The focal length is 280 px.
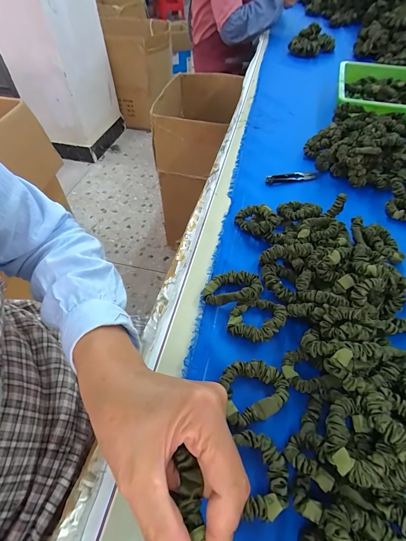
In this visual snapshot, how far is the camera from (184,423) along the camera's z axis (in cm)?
15.6

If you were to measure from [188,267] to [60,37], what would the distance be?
1593 mm

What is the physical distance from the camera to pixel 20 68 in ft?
4.506

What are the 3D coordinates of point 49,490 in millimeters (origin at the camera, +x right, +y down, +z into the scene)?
(-167, 241, 308)

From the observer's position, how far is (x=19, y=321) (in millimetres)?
392

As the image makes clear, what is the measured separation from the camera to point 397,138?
481 mm

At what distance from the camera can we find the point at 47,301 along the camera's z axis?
0.870 feet

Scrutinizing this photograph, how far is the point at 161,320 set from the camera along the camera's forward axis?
326mm

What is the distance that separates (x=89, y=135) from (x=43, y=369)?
161.6 centimetres

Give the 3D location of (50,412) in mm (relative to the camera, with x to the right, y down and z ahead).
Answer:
(-193, 180, 357)

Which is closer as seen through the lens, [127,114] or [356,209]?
[356,209]

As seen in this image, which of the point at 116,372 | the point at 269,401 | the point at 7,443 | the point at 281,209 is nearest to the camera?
the point at 116,372

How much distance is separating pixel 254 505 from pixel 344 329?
170 mm

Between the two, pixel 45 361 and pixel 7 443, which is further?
pixel 45 361

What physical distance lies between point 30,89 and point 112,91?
520 millimetres

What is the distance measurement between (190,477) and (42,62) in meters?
1.798

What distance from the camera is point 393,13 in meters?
0.936

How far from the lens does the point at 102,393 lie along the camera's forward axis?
18.3 centimetres

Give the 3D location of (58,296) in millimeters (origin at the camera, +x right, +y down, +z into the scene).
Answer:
(-129, 24, 252)

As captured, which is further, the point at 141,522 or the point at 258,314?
the point at 258,314

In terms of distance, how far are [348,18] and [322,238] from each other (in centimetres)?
146.7

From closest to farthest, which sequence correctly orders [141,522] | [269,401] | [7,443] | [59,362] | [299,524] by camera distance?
[141,522], [299,524], [269,401], [7,443], [59,362]

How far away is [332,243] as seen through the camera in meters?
0.380
